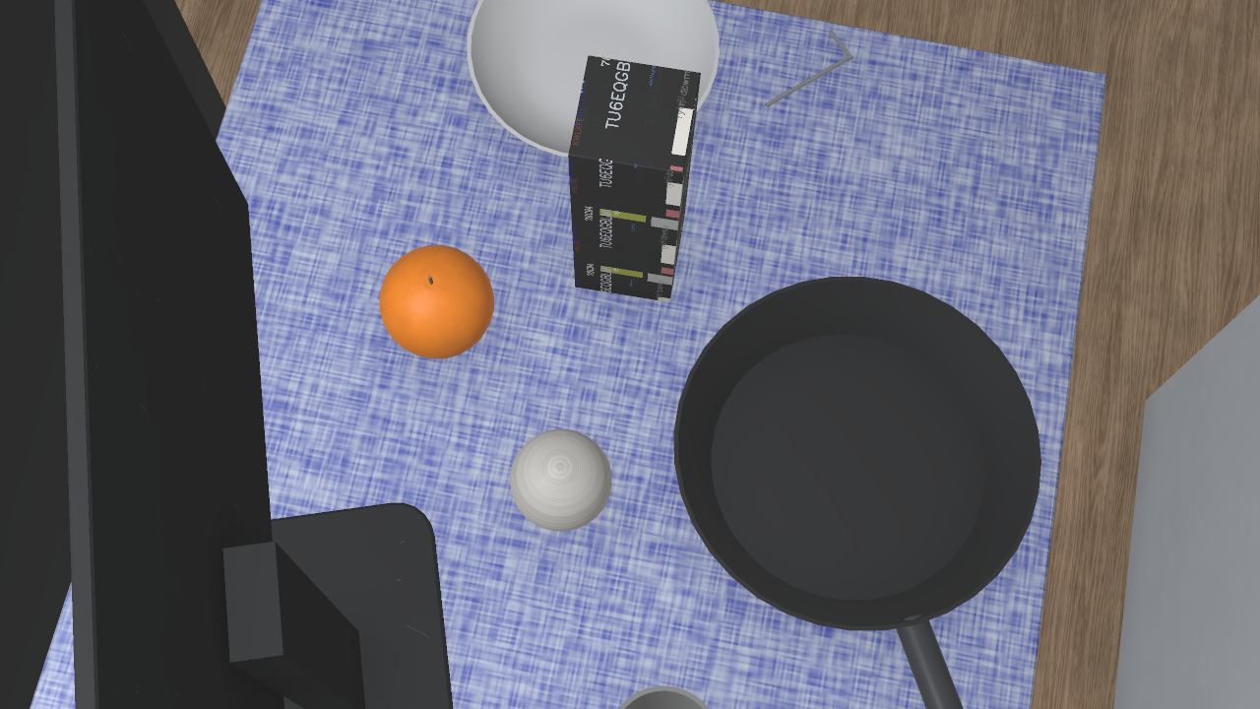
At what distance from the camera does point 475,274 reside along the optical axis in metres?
1.042

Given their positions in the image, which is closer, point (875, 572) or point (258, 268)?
point (875, 572)

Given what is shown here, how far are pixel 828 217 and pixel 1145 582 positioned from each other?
75.2 centimetres

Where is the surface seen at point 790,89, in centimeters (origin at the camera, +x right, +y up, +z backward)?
(11.9, 19.5, -115.4)

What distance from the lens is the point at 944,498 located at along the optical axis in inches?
41.43

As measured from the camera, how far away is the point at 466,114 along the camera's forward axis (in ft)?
3.762

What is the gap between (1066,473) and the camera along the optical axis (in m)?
1.768

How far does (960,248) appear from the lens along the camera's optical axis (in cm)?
111.7

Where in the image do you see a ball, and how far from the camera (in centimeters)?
[560,480], 98.9 centimeters

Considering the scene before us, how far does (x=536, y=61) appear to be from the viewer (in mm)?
1157

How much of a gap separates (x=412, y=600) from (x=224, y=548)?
27.7 centimetres

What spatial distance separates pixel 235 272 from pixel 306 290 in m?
0.206

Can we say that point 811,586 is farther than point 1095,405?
No

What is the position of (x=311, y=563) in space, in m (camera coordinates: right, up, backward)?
(-0.209, -0.137, -1.026)

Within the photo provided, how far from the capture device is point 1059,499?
1.758 metres

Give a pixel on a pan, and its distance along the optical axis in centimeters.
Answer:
(859,460), 106.0 centimeters

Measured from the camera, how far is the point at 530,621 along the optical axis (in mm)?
1026

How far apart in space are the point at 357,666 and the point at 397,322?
8.78 inches

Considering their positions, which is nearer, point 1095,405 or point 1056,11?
point 1095,405
